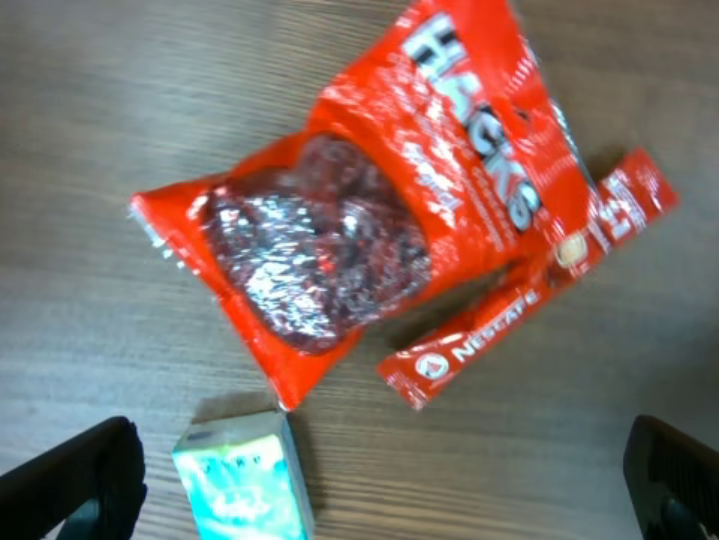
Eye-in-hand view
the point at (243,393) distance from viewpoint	9.7 in
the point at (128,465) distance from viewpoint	3.7 in
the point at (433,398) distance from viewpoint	9.7 in
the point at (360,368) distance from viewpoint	9.5 in
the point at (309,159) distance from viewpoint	7.4 in
